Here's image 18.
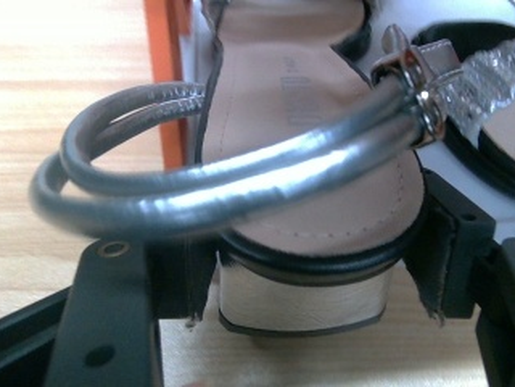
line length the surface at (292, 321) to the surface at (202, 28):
6.8in.
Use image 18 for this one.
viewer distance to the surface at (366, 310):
3.4in.
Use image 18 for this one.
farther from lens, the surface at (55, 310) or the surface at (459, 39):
The surface at (459, 39).
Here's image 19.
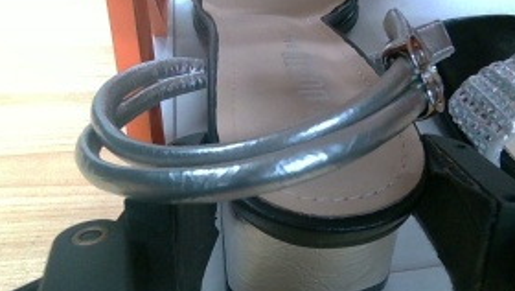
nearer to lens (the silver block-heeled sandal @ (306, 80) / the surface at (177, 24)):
The silver block-heeled sandal @ (306, 80).
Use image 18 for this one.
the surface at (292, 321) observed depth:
3.4in.
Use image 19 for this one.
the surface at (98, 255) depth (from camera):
2.7in.
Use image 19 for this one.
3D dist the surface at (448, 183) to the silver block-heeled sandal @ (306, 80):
1.7in.
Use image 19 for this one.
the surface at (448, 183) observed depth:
3.2in.
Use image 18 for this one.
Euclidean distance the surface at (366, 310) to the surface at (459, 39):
6.8in.
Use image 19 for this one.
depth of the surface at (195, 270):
3.4in.
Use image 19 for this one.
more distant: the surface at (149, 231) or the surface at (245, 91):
The surface at (245, 91).
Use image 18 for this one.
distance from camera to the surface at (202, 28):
7.8in.
